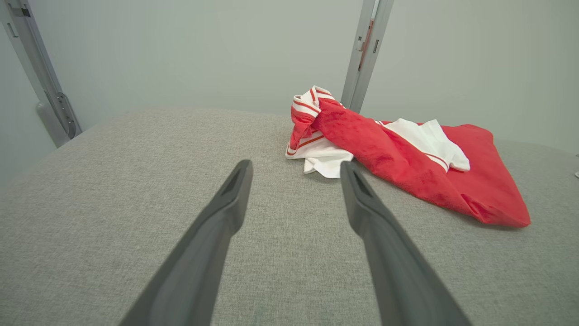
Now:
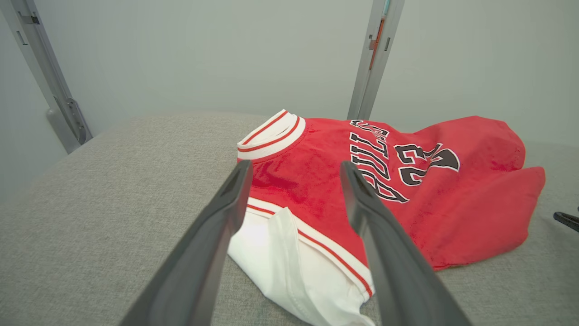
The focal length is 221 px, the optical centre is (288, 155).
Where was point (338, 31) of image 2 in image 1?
[329, 32]
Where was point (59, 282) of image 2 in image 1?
[56, 260]
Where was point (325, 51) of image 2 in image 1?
[316, 51]
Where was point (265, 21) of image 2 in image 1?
[258, 20]
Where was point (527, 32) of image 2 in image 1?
[508, 37]
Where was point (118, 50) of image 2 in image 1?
[111, 45]
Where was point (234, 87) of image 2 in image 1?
[227, 84]
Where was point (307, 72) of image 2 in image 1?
[299, 71]
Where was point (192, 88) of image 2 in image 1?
[185, 84]
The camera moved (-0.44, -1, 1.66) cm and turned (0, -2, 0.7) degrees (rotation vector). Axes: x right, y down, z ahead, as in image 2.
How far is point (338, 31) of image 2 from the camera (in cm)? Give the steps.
Match in image 1: (329, 32)
Lens distortion: small
Without the rotation = (329, 32) rotated by (0, 2, -0.7) degrees = (336, 31)
Disparity in x = 336 - 338 = -2 px, too small to triangulate
Depth ≈ 59.4 cm
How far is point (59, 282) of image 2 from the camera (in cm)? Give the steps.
Match in image 1: (56, 260)
Lens distortion: too large to triangulate
Depth ≈ 16.2 cm
